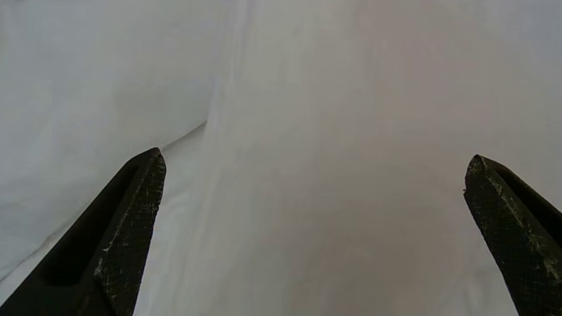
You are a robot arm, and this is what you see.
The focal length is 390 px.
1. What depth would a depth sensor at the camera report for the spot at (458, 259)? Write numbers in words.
two hundred sixty-four millimetres
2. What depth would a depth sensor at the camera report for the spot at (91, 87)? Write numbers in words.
three hundred eighty-two millimetres
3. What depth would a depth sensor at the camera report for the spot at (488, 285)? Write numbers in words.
two hundred sixty millimetres
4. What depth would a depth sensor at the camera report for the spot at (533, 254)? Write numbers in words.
eighty-five millimetres
